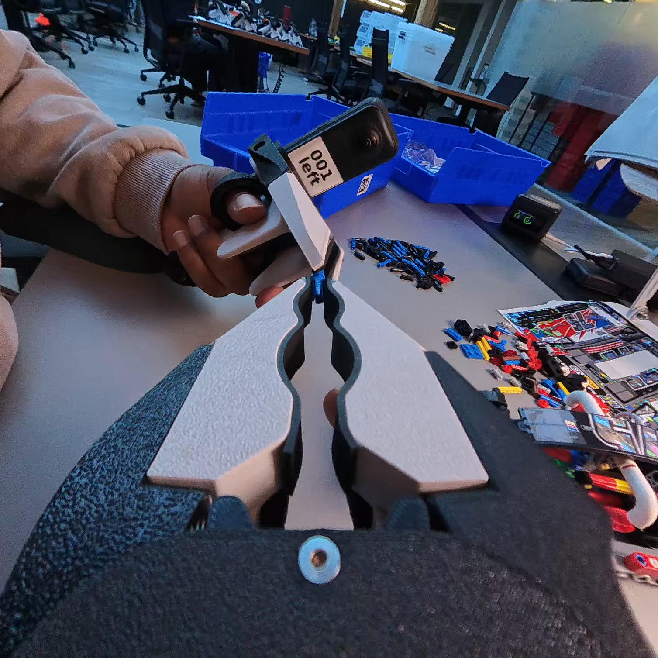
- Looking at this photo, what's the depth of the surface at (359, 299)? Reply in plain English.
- The surface at (359, 299) is at a depth of 11.7 cm.
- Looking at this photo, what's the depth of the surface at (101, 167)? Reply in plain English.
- The surface at (101, 167) is at a depth of 25.7 cm.
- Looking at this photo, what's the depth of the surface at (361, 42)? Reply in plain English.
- The surface at (361, 42) is at a depth of 438.0 cm.
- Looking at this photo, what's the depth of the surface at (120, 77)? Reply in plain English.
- The surface at (120, 77) is at a depth of 356.2 cm.
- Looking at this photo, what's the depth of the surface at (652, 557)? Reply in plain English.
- The surface at (652, 557) is at a depth of 20.1 cm.
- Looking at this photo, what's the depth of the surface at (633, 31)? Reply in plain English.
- The surface at (633, 31) is at a depth of 351.5 cm.
